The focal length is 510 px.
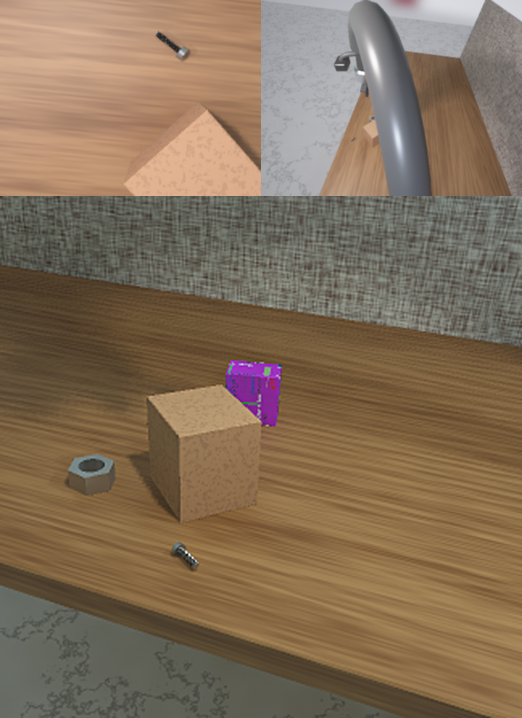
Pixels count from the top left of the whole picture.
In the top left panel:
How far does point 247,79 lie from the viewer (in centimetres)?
42.7

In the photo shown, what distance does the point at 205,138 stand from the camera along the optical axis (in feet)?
1.126

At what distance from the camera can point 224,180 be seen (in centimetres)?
34.4

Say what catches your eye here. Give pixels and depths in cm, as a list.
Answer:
- bolt (173, 46): 42.1 cm
- box (200, 186): 34.5 cm

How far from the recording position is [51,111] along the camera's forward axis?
43.8cm

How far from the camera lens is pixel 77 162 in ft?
1.440

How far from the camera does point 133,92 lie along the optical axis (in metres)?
0.433

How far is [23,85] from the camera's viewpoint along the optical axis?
0.438 m
